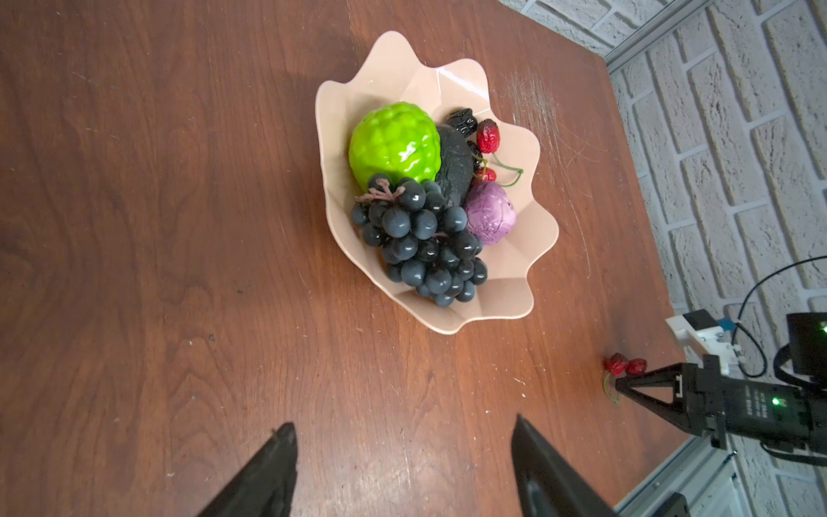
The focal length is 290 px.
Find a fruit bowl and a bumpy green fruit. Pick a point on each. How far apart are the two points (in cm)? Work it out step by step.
Fruit bowl: pixel (392, 78), depth ≈ 26.1 cm
Bumpy green fruit: pixel (394, 138), depth ≈ 21.1 cm
Gap in the image plane ≈ 7.2 cm
Depth gap = 26.1 - 21.1 = 5.0 cm
Total distance = √(gap in the image plane² + depth gap²) = √(7.2² + 5.0²) = 8.8 cm
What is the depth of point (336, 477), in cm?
22.4
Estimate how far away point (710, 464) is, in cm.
48.7
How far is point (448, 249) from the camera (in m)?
0.219
